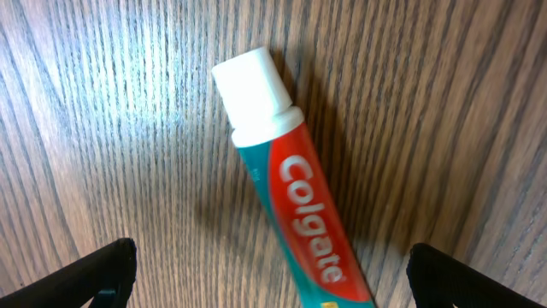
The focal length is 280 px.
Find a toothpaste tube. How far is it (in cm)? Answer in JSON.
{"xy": [270, 136], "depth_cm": 8.2}
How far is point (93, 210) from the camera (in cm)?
12.3
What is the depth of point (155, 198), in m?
0.114
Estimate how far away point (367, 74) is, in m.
0.083
